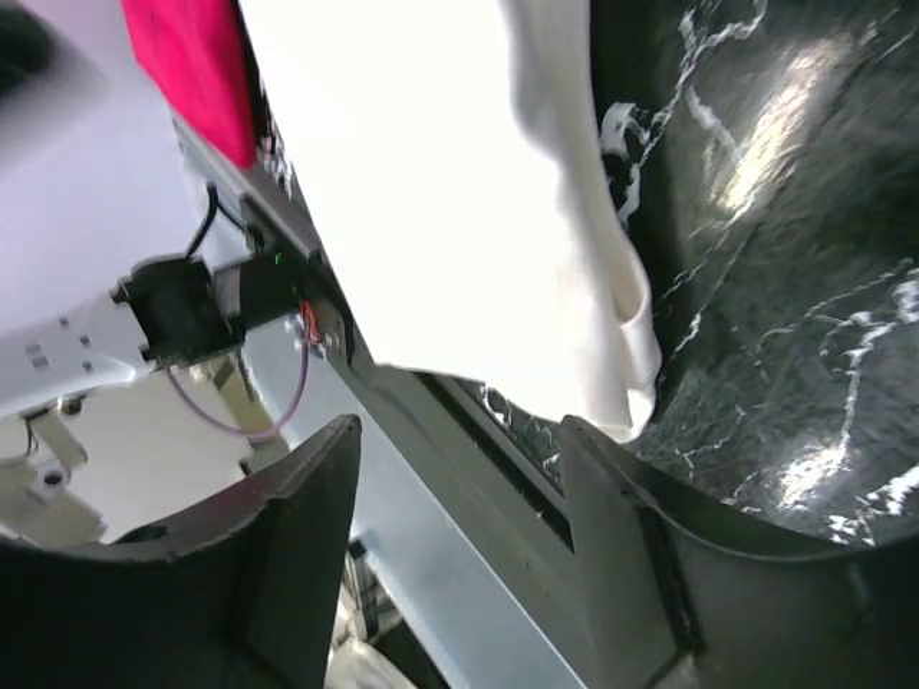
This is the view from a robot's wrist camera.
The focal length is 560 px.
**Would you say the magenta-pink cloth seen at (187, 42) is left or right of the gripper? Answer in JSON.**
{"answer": "left"}

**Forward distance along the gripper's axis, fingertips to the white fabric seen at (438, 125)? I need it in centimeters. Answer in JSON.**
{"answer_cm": 11.8}

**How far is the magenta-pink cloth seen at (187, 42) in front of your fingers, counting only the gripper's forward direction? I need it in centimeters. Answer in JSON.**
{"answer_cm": 36.8}

